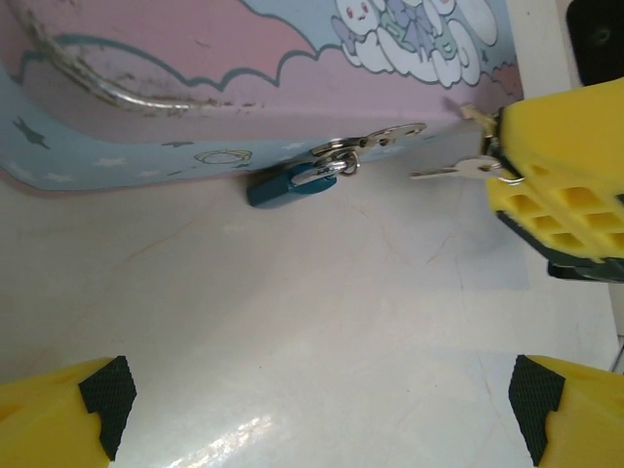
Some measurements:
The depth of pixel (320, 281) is 16.8cm.
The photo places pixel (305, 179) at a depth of 12.7cm.
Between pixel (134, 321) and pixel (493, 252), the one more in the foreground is pixel (134, 321).
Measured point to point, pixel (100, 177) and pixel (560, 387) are 11.5cm apart.
